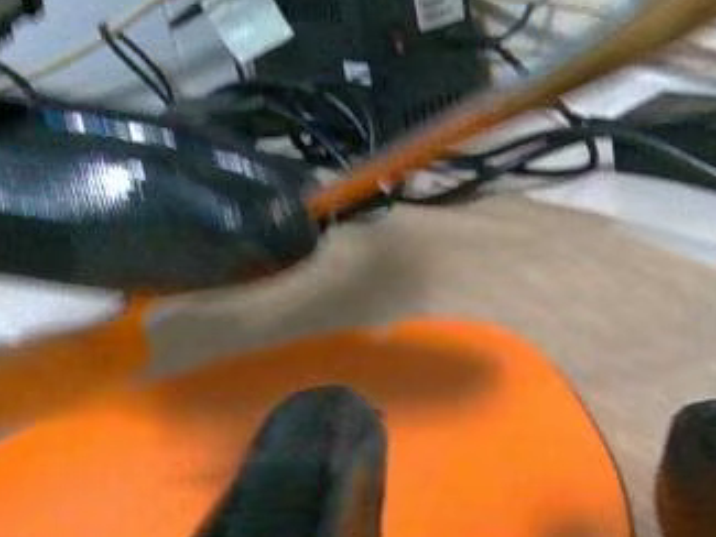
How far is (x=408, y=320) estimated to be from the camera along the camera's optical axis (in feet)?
1.161

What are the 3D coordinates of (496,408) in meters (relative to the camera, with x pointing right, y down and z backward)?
(0.046, 0.046, -0.284)

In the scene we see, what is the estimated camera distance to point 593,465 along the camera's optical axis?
246 millimetres

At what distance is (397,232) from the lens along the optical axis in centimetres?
46.8

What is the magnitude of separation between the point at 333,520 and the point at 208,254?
88mm

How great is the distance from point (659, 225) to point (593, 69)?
31.5cm

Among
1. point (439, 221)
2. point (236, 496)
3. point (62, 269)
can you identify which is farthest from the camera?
point (439, 221)

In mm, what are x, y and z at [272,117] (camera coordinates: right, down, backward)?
(-48, -86, -527)

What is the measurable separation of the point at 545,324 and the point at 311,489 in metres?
0.288

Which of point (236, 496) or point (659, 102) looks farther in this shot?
point (659, 102)

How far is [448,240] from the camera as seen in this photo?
444mm

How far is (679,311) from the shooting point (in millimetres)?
339

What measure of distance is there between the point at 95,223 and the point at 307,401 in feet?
0.226

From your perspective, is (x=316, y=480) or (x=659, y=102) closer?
(x=316, y=480)

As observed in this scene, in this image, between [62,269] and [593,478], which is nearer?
[62,269]

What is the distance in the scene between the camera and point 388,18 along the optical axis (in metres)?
0.570

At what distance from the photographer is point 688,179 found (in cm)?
45.1

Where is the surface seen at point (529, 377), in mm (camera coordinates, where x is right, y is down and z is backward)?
(58, 37, -291)

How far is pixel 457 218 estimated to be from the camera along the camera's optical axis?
468mm

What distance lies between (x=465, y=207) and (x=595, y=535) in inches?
10.93

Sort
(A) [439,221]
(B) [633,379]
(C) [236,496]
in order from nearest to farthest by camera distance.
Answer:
(C) [236,496]
(B) [633,379]
(A) [439,221]

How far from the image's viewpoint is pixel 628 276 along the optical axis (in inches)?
14.67

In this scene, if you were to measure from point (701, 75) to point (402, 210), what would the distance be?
0.185m
